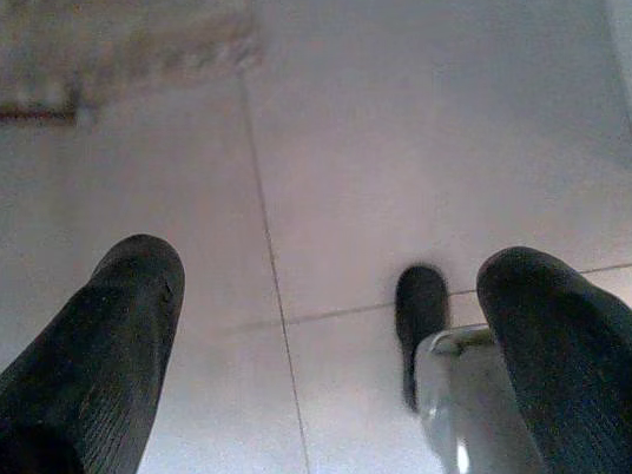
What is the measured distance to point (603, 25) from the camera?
626 mm

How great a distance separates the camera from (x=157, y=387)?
0.086m

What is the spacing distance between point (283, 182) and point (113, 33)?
12.95 inches

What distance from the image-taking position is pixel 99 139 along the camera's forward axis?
68.9 cm

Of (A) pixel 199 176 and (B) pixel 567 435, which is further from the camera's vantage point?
(A) pixel 199 176

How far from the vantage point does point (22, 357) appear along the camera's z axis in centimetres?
6.2

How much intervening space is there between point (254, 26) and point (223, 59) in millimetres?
63

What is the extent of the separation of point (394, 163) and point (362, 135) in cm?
5.8

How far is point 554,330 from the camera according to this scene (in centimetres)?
7.6

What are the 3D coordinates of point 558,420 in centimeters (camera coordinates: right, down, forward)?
(3.7, 2.8, 7.4)

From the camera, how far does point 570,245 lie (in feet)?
2.074

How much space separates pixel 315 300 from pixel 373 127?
248mm

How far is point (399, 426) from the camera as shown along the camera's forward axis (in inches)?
25.35

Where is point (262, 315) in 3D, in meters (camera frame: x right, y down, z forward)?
(-0.075, 0.109, 0.664)

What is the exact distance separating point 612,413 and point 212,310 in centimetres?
63.9

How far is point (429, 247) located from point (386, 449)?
11.10 inches

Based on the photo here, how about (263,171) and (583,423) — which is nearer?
(583,423)

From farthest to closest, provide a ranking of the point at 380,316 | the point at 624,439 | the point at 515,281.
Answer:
1. the point at 380,316
2. the point at 515,281
3. the point at 624,439

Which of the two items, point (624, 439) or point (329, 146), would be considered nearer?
point (624, 439)

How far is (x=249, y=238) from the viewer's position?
2.190 feet

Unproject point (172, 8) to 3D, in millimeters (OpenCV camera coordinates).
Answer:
(-204, -325, 678)

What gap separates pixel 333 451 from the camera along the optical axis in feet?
2.131

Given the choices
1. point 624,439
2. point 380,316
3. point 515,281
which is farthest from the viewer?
point 380,316
